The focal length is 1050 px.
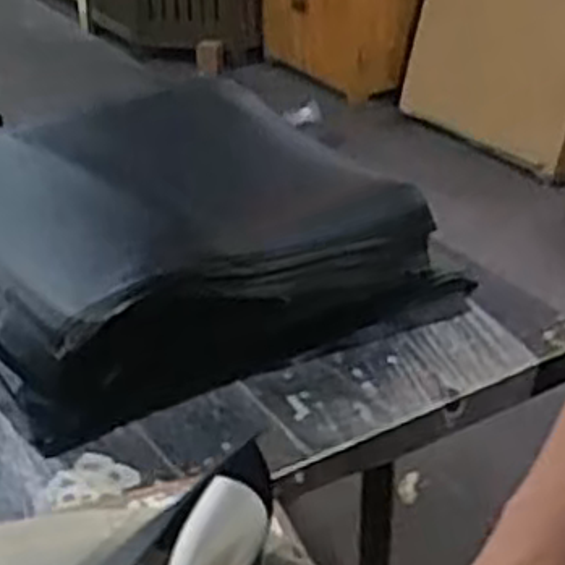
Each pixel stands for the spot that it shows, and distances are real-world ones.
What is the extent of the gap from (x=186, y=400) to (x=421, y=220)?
0.431 m

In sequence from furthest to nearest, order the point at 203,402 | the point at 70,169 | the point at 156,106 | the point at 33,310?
the point at 156,106 → the point at 70,169 → the point at 203,402 → the point at 33,310

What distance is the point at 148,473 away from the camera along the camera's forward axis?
1.258 meters

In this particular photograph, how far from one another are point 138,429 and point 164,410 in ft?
0.152

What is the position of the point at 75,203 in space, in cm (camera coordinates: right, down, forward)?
(-29.4, -11.2, 146.9)

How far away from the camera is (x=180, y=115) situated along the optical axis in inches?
66.86

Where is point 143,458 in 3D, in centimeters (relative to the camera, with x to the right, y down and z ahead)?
(-16.9, 21.3, 127.8)

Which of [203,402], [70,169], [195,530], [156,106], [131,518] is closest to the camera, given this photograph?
[195,530]

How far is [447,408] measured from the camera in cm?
137.7

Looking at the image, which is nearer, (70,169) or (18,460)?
(18,460)

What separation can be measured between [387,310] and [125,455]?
1.452 feet

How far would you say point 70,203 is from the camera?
4.802ft

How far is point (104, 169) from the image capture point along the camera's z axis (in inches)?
60.99

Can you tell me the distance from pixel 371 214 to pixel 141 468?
48.5 cm

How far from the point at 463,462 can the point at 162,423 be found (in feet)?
3.512

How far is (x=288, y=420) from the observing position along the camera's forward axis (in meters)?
1.322

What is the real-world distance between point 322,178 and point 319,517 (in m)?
0.695

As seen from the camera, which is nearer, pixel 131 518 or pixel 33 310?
pixel 131 518

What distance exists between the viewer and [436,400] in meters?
1.382

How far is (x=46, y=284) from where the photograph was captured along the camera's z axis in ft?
4.204

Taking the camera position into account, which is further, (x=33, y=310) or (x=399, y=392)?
(x=399, y=392)

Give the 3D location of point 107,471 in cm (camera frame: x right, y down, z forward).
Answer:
(-20.9, 22.6, 126.0)

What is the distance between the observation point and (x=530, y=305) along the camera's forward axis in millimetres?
1597
